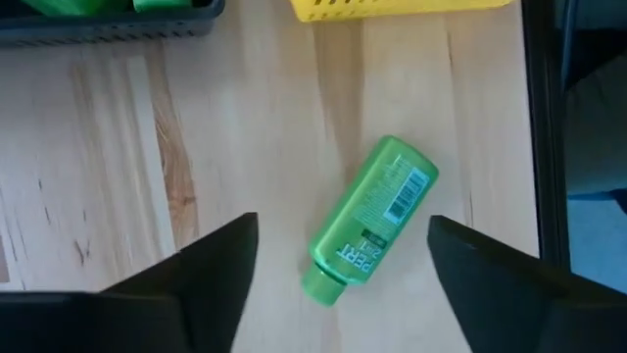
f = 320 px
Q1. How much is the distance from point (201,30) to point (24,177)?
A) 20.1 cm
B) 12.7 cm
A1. B) 12.7 cm

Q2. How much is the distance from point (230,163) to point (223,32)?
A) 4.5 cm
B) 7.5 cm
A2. B) 7.5 cm

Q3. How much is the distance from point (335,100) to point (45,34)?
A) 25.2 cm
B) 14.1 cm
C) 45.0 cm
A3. B) 14.1 cm

